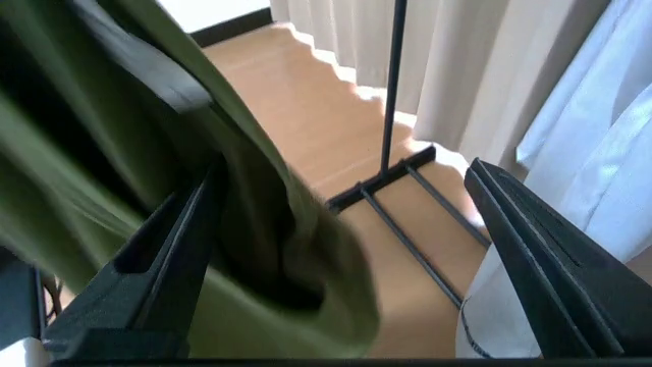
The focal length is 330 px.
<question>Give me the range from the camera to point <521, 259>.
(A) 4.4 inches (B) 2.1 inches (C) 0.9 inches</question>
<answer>(A)</answer>
